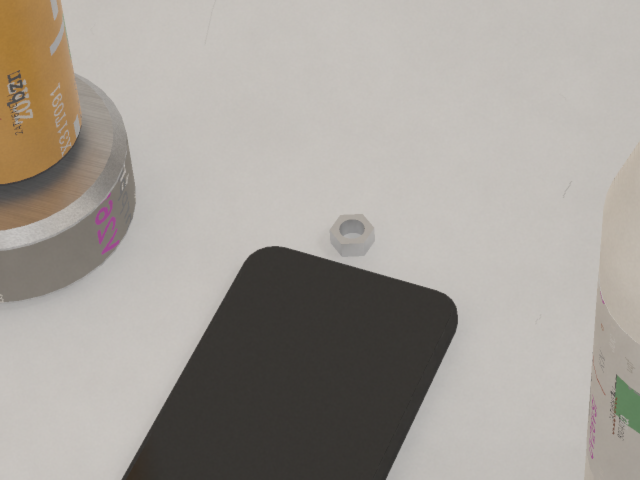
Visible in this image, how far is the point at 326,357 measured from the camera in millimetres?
699

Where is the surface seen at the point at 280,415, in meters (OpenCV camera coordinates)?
(-0.012, 0.054, 0.685)

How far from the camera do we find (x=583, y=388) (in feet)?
2.29

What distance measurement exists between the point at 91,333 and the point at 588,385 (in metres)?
0.16

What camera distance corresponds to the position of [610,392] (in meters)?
0.59

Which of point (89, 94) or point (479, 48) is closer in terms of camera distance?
point (89, 94)

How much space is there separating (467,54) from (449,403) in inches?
6.11

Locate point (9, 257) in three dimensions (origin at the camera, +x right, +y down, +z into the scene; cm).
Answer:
(-9.8, 0.6, 70.9)

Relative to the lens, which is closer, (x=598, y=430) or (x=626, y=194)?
(x=626, y=194)

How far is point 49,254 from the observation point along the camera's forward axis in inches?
28.10

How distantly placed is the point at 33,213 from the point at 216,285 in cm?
6.6

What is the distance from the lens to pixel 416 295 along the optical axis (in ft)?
2.34

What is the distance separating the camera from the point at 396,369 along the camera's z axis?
0.69m

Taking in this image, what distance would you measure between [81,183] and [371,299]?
0.328 ft

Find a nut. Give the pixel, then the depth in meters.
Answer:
(348,227), 0.741 meters

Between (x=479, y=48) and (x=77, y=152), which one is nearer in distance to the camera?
(x=77, y=152)

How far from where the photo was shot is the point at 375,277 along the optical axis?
28.34 inches

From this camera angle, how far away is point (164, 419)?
687 millimetres
